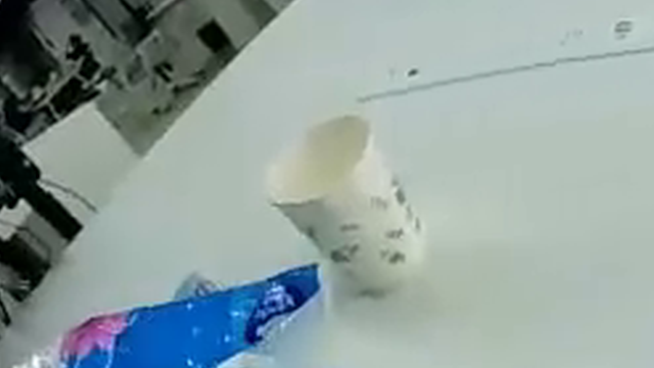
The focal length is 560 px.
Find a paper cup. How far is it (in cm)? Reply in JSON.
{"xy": [332, 181], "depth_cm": 28.1}
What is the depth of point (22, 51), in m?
5.081
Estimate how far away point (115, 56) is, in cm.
510.4
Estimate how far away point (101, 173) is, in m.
2.243
